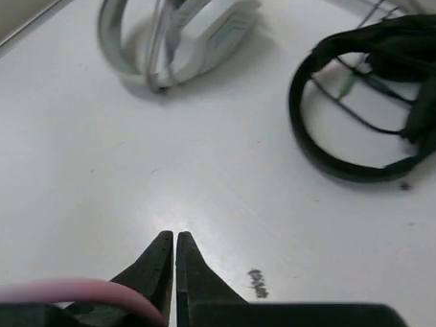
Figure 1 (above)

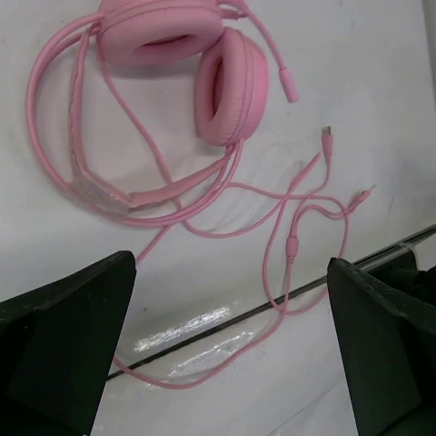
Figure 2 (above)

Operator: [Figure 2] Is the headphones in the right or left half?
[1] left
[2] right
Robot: [1]
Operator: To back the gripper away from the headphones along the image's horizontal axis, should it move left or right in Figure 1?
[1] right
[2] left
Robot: [2]
